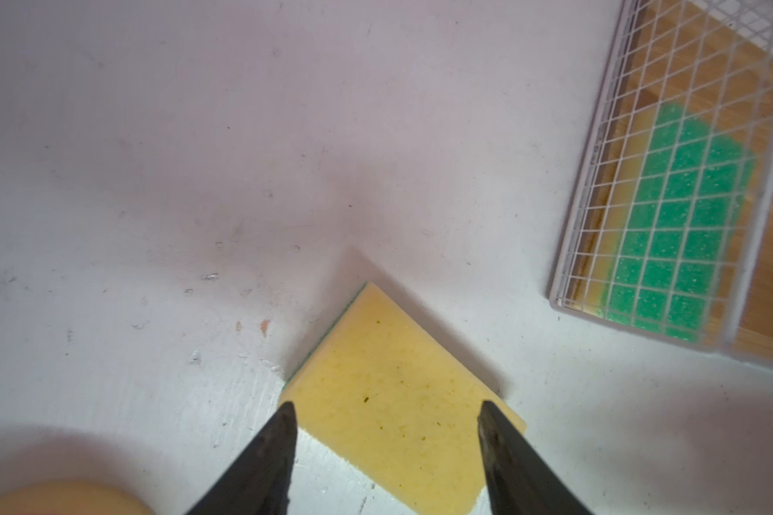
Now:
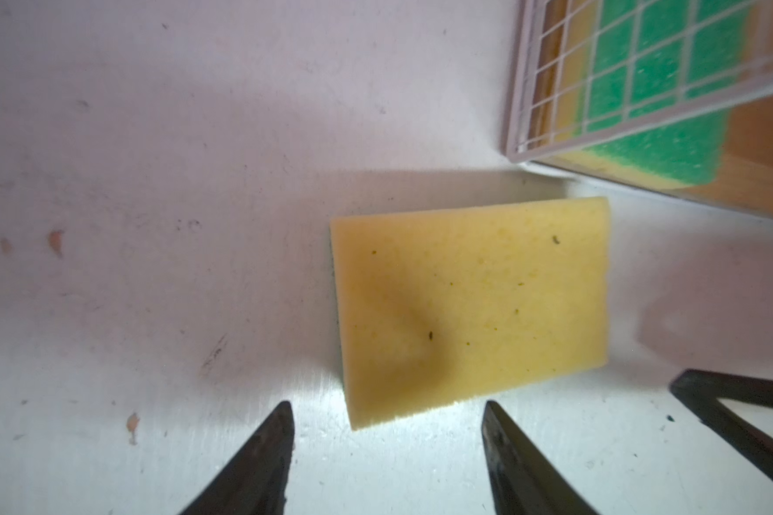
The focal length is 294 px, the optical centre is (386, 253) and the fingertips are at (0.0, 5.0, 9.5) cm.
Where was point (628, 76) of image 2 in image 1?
[635, 297]
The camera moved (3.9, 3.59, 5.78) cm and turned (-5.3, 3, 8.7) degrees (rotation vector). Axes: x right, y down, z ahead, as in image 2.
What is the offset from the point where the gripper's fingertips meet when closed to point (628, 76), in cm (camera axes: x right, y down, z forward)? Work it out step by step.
Match in image 1: (635, 297)
Lens distortion: small, but non-square pixels can throw off triangulation
Depth by eye: about 8.3 cm
Right of the camera: about 6.8 cm
Down from the camera: about -4.7 cm
Offset = (right, down, depth) - fingertips = (6.8, -4.7, 8.3) - (0.0, 5.0, 9.5) = (6.8, -9.7, -1.2) cm
Between the fingers? no
